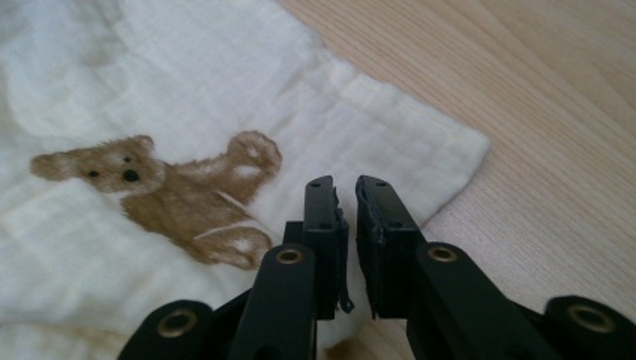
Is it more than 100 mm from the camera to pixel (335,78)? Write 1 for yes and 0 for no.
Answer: 1
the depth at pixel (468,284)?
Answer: Its depth is about 5.7 cm.
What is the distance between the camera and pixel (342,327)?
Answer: About 9.0 cm.
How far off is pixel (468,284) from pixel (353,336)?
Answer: approx 4.7 cm
